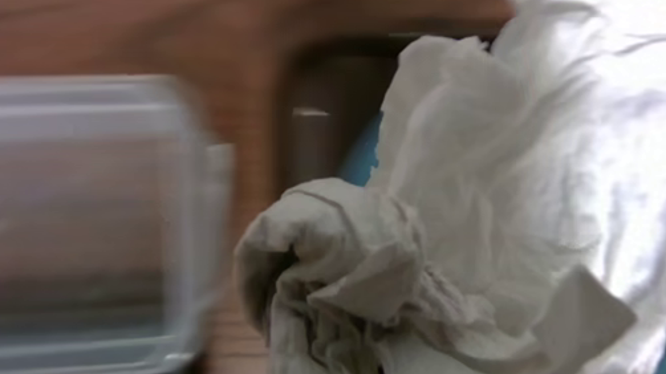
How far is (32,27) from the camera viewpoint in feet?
0.991

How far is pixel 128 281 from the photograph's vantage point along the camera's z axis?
0.287 meters

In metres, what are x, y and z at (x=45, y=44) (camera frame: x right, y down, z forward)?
(-0.199, -0.099, 0.301)

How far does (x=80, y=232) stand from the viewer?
289 mm

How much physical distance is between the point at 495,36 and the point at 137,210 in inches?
10.67

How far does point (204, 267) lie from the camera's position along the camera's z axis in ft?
0.941

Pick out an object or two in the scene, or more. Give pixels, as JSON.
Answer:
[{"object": "clear tub", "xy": [55, 238]}, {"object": "tissue", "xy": [520, 198]}]

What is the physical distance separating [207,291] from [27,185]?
5.52 inches

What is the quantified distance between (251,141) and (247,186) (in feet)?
0.101

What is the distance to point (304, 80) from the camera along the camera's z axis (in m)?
0.295

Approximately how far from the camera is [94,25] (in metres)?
0.301

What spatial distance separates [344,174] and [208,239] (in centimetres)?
9.9

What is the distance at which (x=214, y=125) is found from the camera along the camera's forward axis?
0.295m

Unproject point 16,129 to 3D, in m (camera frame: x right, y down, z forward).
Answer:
(-0.212, -0.039, 0.293)

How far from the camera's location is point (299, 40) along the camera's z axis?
0.297 m
